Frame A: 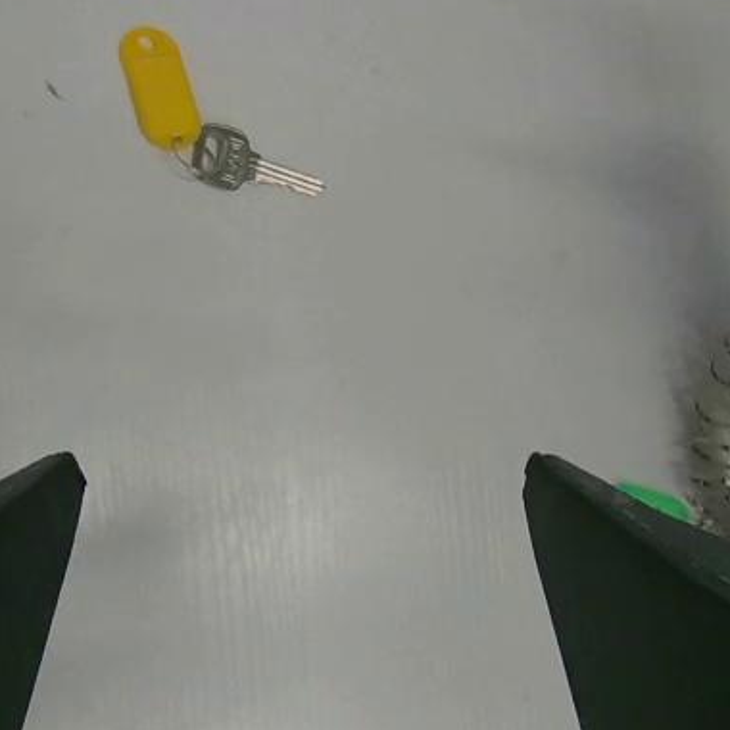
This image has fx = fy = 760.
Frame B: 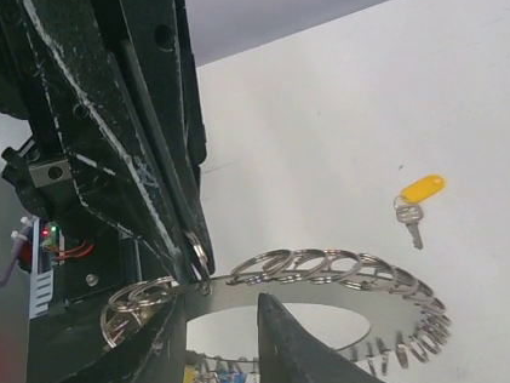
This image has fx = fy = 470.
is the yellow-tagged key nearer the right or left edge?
Right.
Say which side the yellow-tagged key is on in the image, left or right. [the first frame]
Left.
